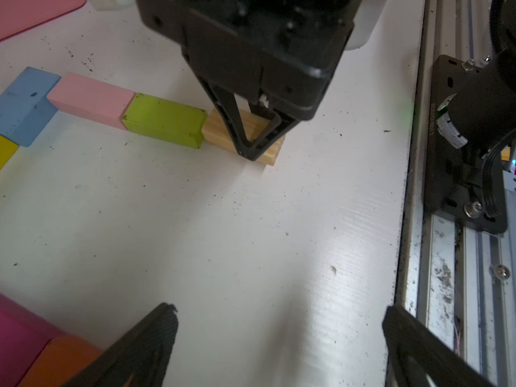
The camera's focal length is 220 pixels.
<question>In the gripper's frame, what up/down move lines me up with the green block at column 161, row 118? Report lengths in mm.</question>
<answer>58 millimeters up</answer>
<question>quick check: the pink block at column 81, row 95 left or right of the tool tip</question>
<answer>left</answer>
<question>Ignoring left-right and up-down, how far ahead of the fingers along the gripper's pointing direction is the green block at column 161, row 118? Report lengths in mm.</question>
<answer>approximately 121 millimeters</answer>
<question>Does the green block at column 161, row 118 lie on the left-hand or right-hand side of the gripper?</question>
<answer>left</answer>
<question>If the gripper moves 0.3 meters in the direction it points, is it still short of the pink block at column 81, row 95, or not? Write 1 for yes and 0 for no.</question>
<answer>0</answer>
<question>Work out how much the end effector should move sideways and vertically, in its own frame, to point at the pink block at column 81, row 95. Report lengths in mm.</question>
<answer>163 millimeters left; 74 millimeters up</answer>
